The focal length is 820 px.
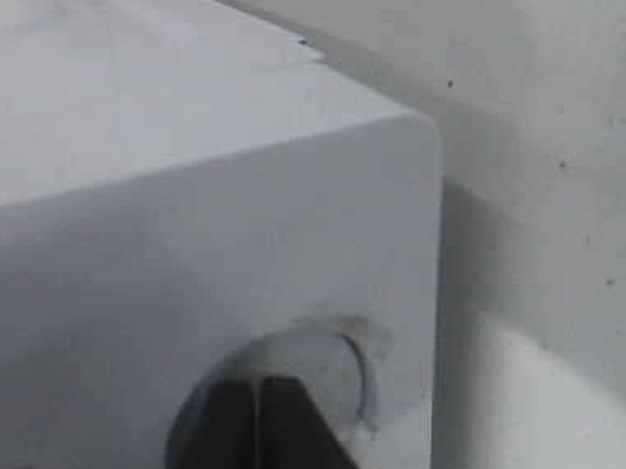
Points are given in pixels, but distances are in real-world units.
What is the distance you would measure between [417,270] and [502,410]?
39 millimetres

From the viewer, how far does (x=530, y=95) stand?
12.6 centimetres

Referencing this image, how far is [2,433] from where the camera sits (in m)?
0.099

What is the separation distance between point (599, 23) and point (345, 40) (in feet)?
0.218

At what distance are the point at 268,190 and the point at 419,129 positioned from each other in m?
0.024

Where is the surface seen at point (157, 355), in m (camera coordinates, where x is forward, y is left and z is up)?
(0.106, 0.020, -0.016)

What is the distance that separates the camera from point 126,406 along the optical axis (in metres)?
0.106

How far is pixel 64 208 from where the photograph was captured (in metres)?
0.095

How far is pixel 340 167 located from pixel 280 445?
37 millimetres

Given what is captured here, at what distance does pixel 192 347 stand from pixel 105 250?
0.019 meters

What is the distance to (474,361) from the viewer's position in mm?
150

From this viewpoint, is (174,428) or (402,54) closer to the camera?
(174,428)

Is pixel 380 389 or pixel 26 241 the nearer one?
pixel 26 241

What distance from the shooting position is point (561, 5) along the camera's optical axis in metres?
0.118

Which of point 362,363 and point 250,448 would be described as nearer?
point 250,448

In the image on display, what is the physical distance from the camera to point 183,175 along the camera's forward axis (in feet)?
0.332

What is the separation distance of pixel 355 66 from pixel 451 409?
0.071 m

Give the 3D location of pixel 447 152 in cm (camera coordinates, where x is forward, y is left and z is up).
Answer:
(14.7, -2.3, 1.4)

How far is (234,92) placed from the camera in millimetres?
127

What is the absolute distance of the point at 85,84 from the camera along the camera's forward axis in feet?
0.433

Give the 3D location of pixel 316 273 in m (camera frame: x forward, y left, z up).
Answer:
(0.113, 0.000, -0.005)

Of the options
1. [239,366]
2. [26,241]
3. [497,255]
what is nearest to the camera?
[26,241]

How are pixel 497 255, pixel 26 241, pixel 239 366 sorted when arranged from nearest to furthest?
pixel 26 241 < pixel 239 366 < pixel 497 255
